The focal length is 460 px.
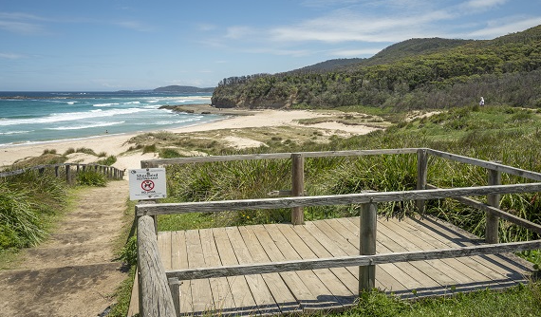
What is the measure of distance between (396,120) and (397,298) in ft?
125

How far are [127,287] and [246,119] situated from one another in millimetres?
59790

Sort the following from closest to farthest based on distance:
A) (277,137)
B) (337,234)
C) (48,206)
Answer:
(337,234)
(48,206)
(277,137)

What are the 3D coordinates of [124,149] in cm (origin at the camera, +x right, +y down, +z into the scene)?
(-1050, -66, 3331)

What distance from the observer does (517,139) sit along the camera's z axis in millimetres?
12003

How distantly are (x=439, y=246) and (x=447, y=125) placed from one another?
16.5m

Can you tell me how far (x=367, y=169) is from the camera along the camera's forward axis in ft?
27.0

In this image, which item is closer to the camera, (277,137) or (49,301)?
(49,301)

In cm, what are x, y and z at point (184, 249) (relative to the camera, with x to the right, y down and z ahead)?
(-112, 118, 605)

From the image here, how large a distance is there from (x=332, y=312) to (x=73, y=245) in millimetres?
5171

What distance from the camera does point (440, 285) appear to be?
4749mm

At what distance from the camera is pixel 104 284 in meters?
5.78

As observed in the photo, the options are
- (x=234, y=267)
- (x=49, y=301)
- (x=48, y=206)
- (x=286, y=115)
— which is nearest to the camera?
(x=234, y=267)

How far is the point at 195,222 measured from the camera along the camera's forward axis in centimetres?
806

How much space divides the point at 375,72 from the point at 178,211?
7501cm

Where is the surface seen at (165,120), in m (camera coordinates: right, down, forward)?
(-15.45, -5.69, 67.83)

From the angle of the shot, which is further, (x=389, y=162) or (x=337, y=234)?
(x=389, y=162)

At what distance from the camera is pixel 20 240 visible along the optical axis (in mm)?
7483

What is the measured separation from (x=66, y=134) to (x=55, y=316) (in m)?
43.9

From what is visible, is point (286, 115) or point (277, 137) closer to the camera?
point (277, 137)

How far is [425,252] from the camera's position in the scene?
14.2ft

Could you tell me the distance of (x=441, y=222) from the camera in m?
6.93

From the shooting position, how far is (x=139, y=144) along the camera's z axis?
33555 millimetres
